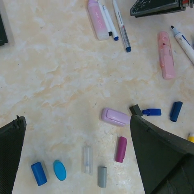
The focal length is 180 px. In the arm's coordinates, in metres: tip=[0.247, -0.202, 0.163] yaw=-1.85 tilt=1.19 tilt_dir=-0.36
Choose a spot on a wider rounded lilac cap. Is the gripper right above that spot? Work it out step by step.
Wider rounded lilac cap: at (115, 116)
Spot straight below the gripper: (61, 136)
Offset right in the image ≈ 0.088 m
Offset up in the image ≈ 0.031 m
Image right, in the arm's axes = (cos(yaw), sin(yaw)) = (cos(-1.85), sin(-1.85)) = (-0.276, -0.961)
Image up, in the arm's axes = (-sin(yaw), cos(yaw)) = (0.961, -0.276)
Move = offset right × image right + offset up × image up = 0.088 × (-0.276, -0.961) + 0.031 × (0.961, -0.276) = (0.006, -0.093) m
Target = tip + move = (0.247, -0.202) + (0.006, -0.093) = (0.253, -0.295) m
Distance to move = √(0.006² + (-0.093)²) = 0.093 m
Lined up (within 0.02 m)? 0.093 ≥ 0.02, so no
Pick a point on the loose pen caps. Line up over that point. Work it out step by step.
Loose pen caps: at (102, 176)
Spot straight below the gripper: (61, 136)
Offset right in the image ≈ 0.064 m
Offset up in the image ≈ -0.063 m
Image right, in the arm's axes = (cos(yaw), sin(yaw)) = (cos(-1.85), sin(-1.85)) = (-0.276, -0.961)
Image up, in the arm's axes = (-sin(yaw), cos(yaw)) = (0.961, -0.276)
Move = offset right × image right + offset up × image up = 0.064 × (-0.276, -0.961) + (-0.063) × (0.961, -0.276) = (-0.078, -0.044) m
Target = tip + move = (0.247, -0.202) + (-0.078, -0.044) = (0.169, -0.246) m
Distance to move = √((-0.078)² + (-0.044)²) = 0.090 m
Lined up before the move (within 0.02 m)? 0.090 ≥ 0.02, so no
